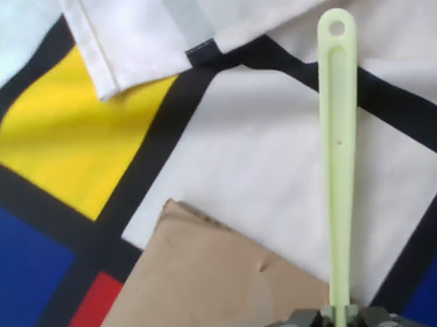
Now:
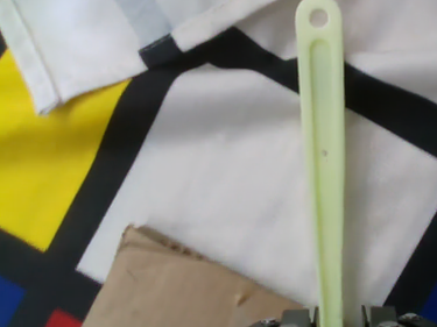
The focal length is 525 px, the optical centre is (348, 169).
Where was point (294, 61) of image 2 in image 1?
[315, 64]
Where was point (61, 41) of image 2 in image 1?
[122, 41]
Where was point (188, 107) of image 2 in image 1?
[224, 100]
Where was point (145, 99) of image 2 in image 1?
[188, 92]
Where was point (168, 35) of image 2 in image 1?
[211, 39]
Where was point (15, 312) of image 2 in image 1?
[65, 273]
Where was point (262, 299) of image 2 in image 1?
[280, 269]
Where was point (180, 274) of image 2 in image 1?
[209, 243]
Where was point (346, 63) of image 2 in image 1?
[360, 67]
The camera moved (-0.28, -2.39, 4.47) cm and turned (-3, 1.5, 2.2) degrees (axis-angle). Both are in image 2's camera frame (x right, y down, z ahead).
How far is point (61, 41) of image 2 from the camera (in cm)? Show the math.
Same point in image 1: (122, 41)
Lens distortion: small
With the camera's turn undone = (122, 41) rotated by (3, -1.5, -2.2) degrees = (97, 19)
Disparity in x = 97 − 61 = 36 px
Pixels from centre = 97 − 348 = -251 px
Depth = (focal length × move right − pixels from centre × move ahead) ÷ disparity = (525 × (-0.28) − (-251) × 4.47) ÷ 36 = (-147 − (-1121.97)) ÷ 36 = 974.97 ÷ 36 = 27.1 cm
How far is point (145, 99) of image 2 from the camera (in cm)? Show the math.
Same point in image 1: (188, 92)
Lens distortion: small
With the camera's turn undone = (188, 92) rotated by (3, -1.5, -2.2) degrees = (168, 70)
Disparity in y = 70 − 99 = -29 px
Pixels from centre = 70 − 169 = -99 px
Depth = (focal length × move down − pixels from centre × move ahead) ÷ disparity = (525 × (-2.39) − (-99) × 4.47) ÷ (-29) = (-1254.75 − (-442.53)) ÷ (-29) = -812.22 ÷ (-29) = 28.0 cm
